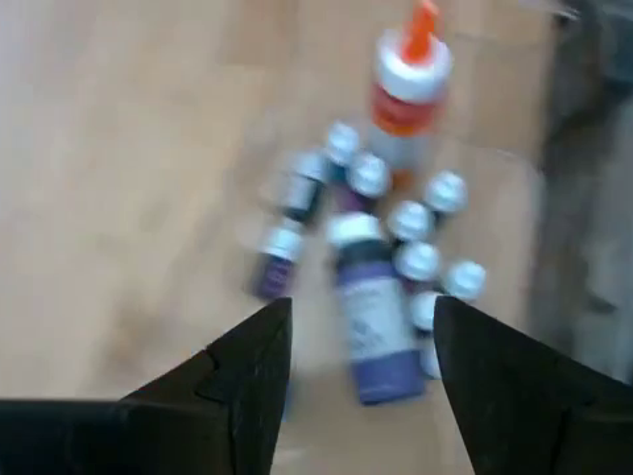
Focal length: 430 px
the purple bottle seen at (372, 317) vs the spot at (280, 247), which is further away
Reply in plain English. Of the purple bottle seen at (372, 317) and the spot at (280, 247), the more remote from the camera is the spot at (280, 247).
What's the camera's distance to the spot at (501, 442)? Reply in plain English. The picture puts the spot at (501, 442) at a depth of 0.063 metres.
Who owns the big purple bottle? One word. Unknown
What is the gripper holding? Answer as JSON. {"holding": null}
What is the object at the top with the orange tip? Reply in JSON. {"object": "white squeeze bottle, likely glue"}
